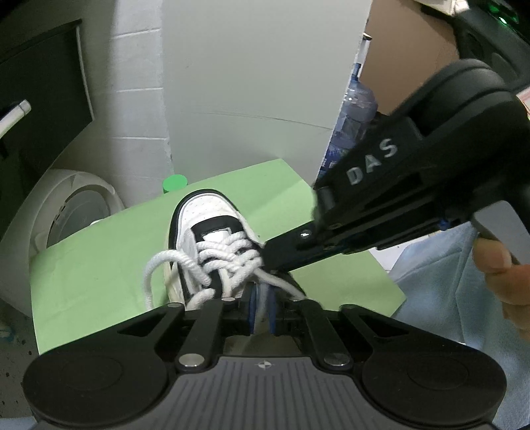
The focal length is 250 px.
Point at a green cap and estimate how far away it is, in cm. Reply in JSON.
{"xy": [174, 182], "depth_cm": 41.5}
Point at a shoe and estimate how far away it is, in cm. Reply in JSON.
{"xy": [212, 256], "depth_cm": 17.3}
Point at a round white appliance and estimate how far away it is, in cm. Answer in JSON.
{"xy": [65, 202], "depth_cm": 31.5}
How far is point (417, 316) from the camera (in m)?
0.274
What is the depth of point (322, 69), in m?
0.289
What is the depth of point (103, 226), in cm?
29.2
